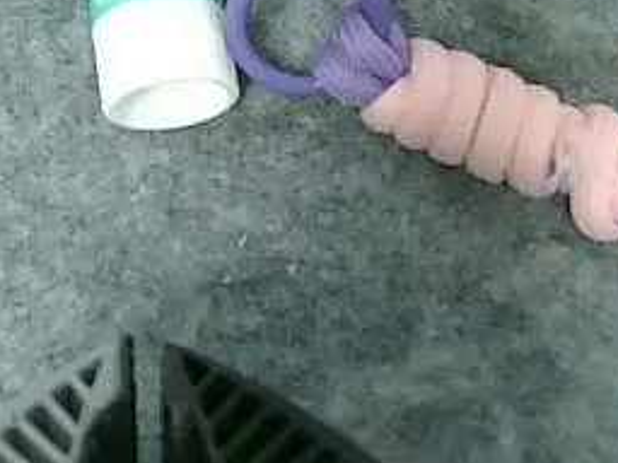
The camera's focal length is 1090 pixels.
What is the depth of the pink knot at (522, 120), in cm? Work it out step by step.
Physical span ~ 1.5 cm
Opposite edges: (492, 182), (540, 85)
Span in the image = sqrt((540 - 492)**2 + (182 - 85)**2) = 108 px
Distance = focal length * physical span / span in the image = 1090 * 1.5 / 108 = 15.1 cm
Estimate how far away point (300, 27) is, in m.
0.171
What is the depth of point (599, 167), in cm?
15.1
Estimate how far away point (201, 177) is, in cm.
16.4
